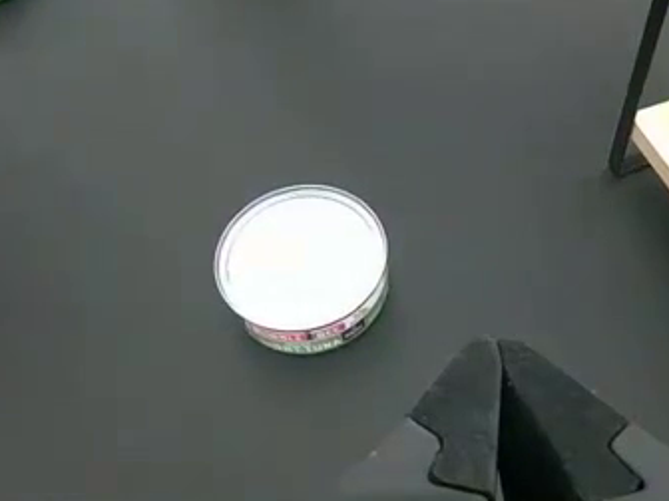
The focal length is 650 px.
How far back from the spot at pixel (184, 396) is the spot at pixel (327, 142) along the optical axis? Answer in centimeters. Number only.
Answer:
7.9
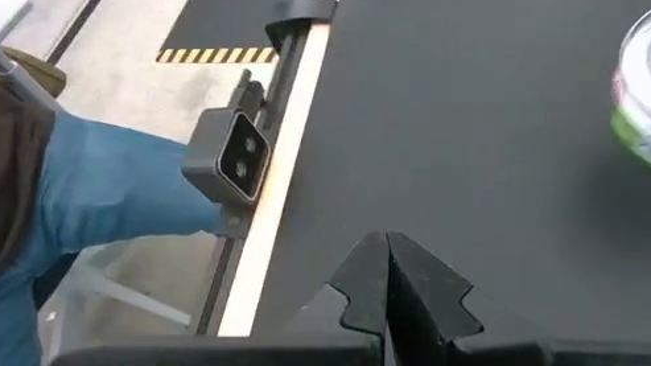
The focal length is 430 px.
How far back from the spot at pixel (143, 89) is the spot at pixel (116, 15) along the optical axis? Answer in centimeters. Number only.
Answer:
29.8
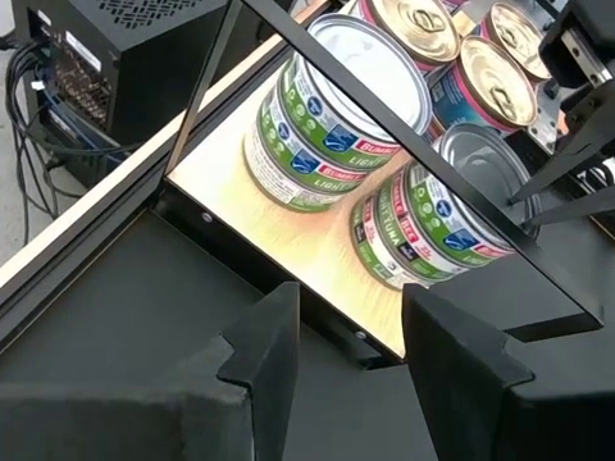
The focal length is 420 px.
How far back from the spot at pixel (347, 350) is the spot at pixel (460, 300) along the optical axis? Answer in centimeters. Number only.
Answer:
8.4
